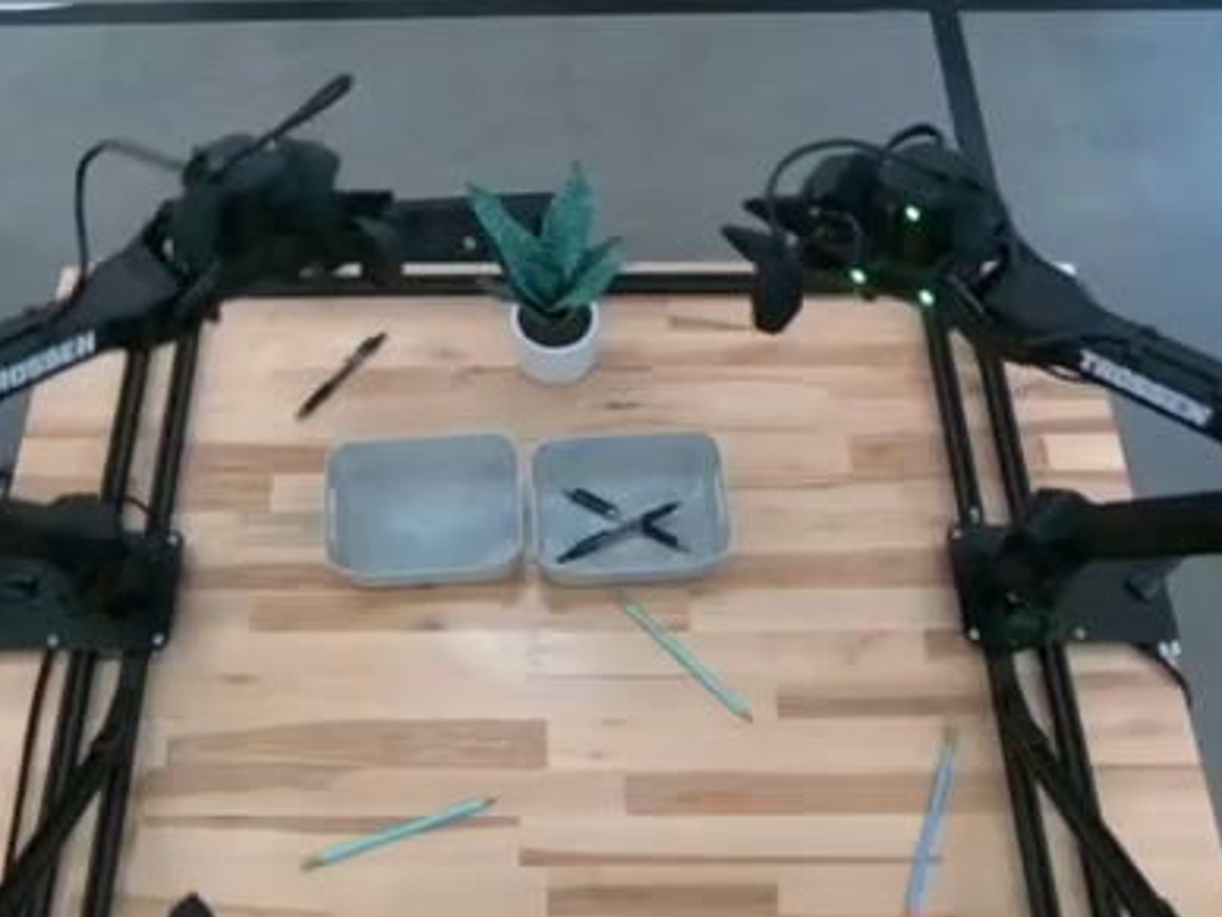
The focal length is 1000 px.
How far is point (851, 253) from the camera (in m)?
0.82
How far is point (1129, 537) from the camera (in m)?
0.82
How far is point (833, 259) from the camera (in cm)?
83.1
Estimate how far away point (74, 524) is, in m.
0.89
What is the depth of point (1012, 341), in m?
0.75
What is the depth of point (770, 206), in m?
0.90
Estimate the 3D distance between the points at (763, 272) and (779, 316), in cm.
3.9
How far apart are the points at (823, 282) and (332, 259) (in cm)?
42.5
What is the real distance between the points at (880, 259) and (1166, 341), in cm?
21.0
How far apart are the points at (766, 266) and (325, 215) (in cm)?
36.8
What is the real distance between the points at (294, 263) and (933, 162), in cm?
51.1
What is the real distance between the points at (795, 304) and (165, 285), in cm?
50.1
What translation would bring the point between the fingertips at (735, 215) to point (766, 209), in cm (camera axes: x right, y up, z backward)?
2.8, 0.5, 0.3
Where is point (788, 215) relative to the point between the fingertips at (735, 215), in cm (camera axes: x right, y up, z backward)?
4.6, -0.2, 1.1
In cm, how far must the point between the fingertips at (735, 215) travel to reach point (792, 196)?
5.3
